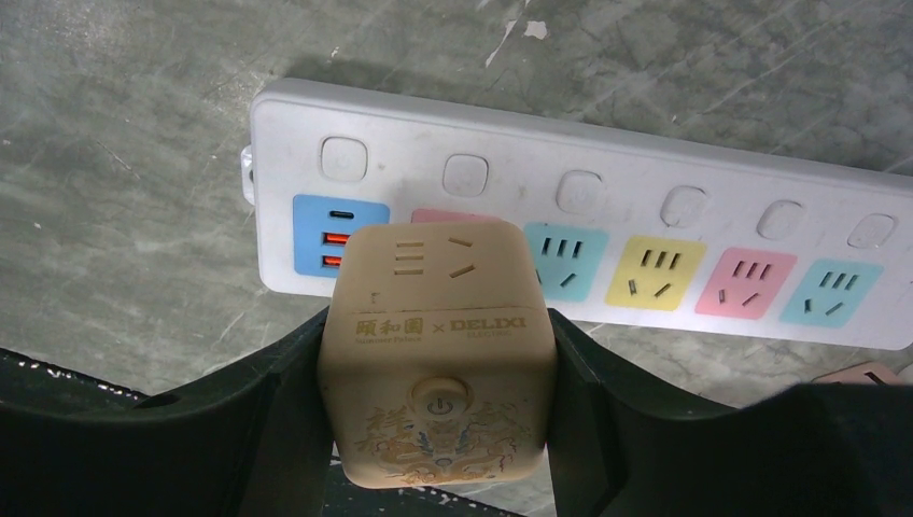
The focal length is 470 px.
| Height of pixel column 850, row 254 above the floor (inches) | 1.2 |
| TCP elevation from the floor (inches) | 2.6 |
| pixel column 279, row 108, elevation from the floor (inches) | 1.2 |
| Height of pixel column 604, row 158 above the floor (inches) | 1.2 |
